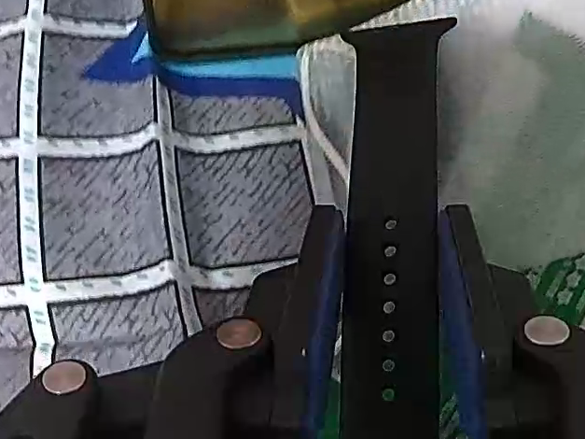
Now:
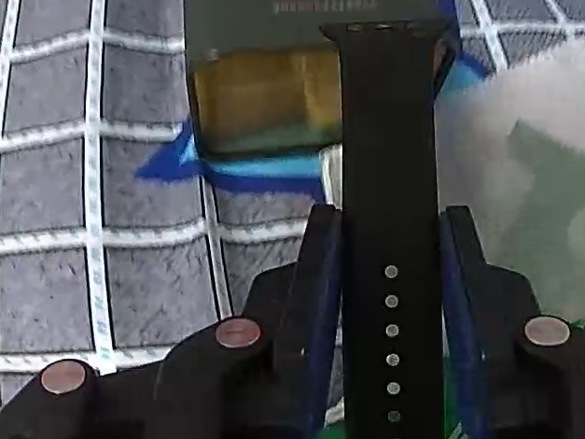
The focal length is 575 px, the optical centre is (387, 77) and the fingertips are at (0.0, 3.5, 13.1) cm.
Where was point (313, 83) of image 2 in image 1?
out of view
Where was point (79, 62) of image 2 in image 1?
out of view
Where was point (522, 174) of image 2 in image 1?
[532, 73]
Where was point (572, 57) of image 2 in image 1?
out of view
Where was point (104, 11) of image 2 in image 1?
out of view
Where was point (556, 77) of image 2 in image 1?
out of view
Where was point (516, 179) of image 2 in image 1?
[525, 80]
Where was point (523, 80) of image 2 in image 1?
out of view
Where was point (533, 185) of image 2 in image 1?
[545, 86]
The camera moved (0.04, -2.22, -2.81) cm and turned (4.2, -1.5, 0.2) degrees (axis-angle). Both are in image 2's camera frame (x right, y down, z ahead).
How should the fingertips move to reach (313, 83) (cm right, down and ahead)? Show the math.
In image 1: out of view, so can't triangulate
Depth ~ 16.9 cm
Right of the camera = (x - centre x) * depth / focal length = (313 - 387) * 16.9 / 575 = -2.2 cm
Down from the camera = (y - centre y) * depth / focal length = (83 - 77) * 16.9 / 575 = 0.2 cm
Offset = (right, down, depth) - fingertips = (-2.2, 0.2, 16.9) - (0.0, 3.5, 13.1) = (-2.2, -3.3, 3.8) cm
Between the fingers? no
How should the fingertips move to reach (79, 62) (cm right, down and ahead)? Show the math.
In image 1: out of view, so can't triangulate
Depth ~ 19.4 cm
Right of the camera ~ -11.6 cm
Down from the camera ~ -0.6 cm
Offset = (right, down, depth) - fingertips = (-11.6, -0.6, 19.4) - (0.0, 3.5, 13.1) = (-11.6, -4.1, 6.3) cm
Between the fingers? no
